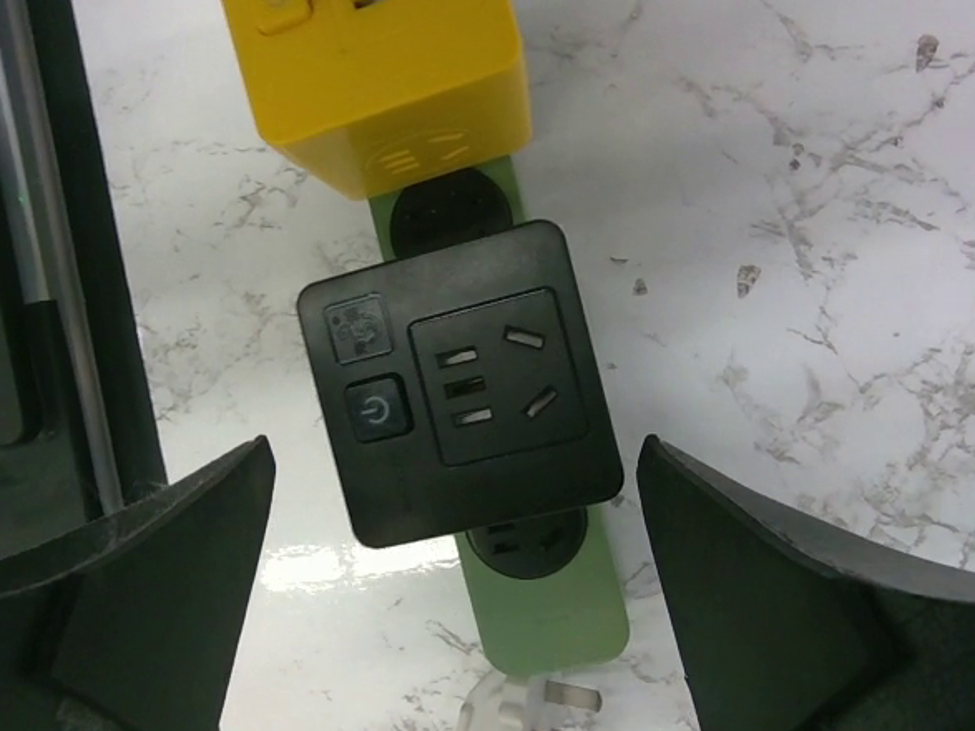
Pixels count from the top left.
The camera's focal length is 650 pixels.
Operator: To avoid crossing, the arm entering from the image's right edge should take which object, the green power strip at pixel [555, 623] or the yellow cube socket at pixel [386, 88]? Answer in JSON.
Robot: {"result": "the green power strip"}
Operator: If you reflected this image in a mirror held along its bottom edge, would the reflection show the green power strip at pixel [555, 623] to the right or left of the yellow cube socket at pixel [386, 88]? Answer in JSON.
Robot: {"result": "right"}
